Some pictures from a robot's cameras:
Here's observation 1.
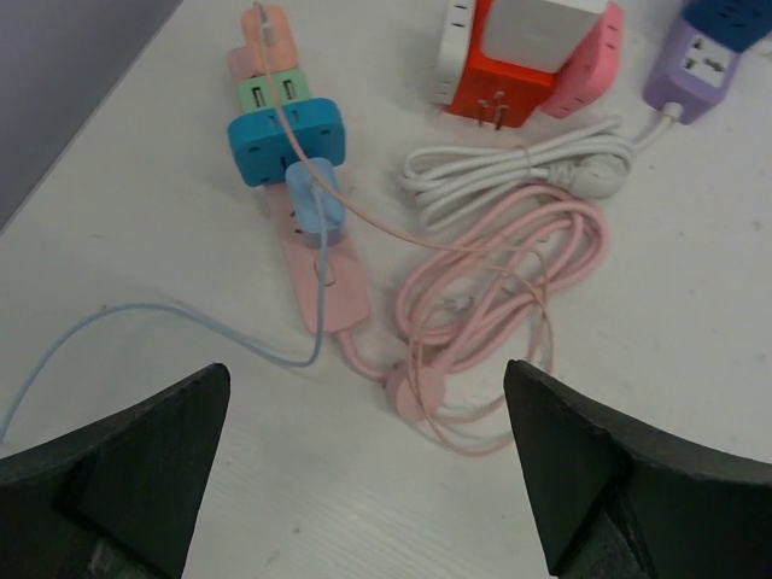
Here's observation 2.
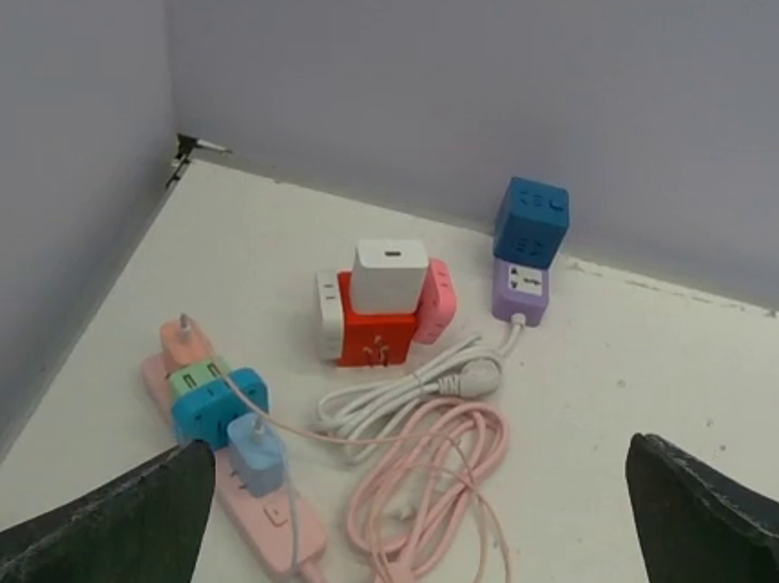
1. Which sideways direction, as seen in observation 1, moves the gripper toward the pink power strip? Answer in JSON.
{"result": "right"}
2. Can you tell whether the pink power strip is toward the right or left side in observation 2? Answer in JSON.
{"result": "left"}
